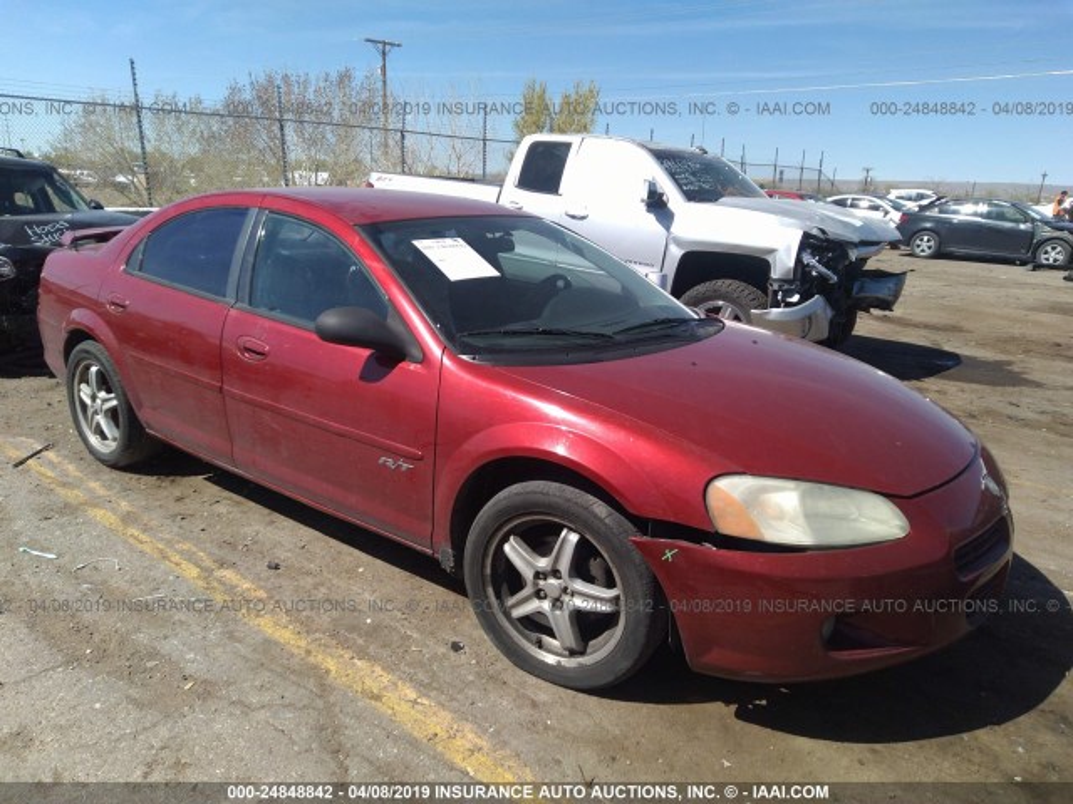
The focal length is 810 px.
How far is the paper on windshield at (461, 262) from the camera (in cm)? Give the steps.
Endpoints: (412, 241), (500, 275)
Physical size ~ 38.7 cm
Apparent size = sqrt((500 - 412)**2 + (275 - 241)**2) = 94 px
Distance from the camera = focal length * physical size / apparent size = 810 * 38.7 / 94 = 333.5 cm
